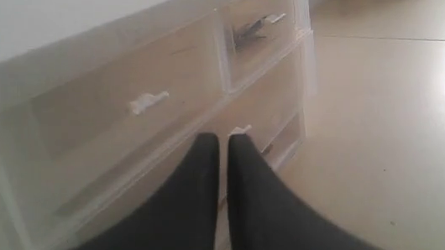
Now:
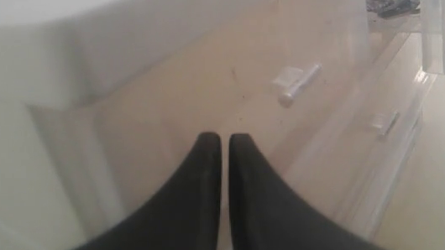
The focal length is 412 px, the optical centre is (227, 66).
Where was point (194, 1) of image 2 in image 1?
[50, 60]
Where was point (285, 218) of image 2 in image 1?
on the gripper
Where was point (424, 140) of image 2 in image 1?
[300, 153]
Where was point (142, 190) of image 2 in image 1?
[12, 170]
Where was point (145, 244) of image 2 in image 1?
on the gripper
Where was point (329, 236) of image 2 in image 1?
on the gripper
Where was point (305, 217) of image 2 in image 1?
on the gripper
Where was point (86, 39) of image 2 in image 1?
out of view
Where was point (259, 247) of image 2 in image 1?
on the gripper
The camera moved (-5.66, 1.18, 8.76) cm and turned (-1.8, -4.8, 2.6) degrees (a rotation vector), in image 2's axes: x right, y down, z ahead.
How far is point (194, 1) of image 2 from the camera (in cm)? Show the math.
Same point in image 1: (50, 60)
Lens distortion: small
Corrected for the turn = (50, 60) rotated by (1.8, 4.8, -2.6) degrees = (89, 54)
Disparity in x = 89 - 194 = -105 px
Pixels from centre = 89 - 227 = -138 px
Depth = (focal length * move right - pixels from centre * move ahead) / disparity = (412 * (-5.66) - (-138) * 8.76) / (-105) = (-2331.92 - (-1208.88)) / (-105) = -1123.04 / (-105) = 10.7 cm
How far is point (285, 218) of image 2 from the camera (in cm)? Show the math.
Same point in image 1: it moves with the camera, so can't triangulate
Depth by eye: about 7.1 cm
